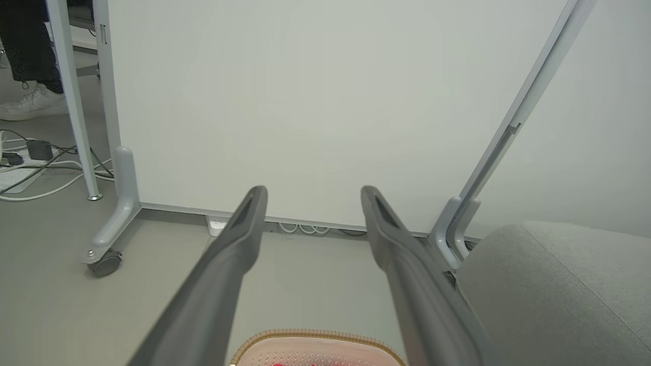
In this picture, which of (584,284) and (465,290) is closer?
(584,284)

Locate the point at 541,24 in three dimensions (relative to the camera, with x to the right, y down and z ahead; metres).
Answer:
(0.511, -0.375, 0.570)

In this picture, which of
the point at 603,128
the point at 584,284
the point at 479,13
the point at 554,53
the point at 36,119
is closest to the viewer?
the point at 584,284

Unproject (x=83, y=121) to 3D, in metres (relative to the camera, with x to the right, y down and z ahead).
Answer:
(-0.675, -0.170, 0.671)

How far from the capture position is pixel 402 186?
2.531 ft

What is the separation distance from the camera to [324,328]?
0.603 metres

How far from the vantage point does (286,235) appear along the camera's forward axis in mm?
835

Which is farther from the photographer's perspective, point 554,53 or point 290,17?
point 554,53

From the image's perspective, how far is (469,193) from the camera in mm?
831

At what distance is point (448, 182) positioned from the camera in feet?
2.584

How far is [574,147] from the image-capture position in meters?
0.780

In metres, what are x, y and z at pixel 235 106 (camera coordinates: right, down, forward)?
(-0.212, -0.180, 0.587)

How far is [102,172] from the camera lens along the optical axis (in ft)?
2.784

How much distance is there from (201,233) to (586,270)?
35.09 inches

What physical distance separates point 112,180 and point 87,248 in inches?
15.50

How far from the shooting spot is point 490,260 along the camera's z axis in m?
0.582

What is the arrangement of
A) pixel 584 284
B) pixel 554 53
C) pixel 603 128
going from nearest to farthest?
pixel 584 284 < pixel 554 53 < pixel 603 128

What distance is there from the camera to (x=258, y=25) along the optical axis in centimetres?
50.7

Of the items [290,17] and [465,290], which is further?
[465,290]

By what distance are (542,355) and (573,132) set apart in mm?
669

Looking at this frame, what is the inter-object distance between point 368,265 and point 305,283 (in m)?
0.218

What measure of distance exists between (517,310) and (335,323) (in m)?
0.383

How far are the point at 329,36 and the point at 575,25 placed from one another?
1.986 ft
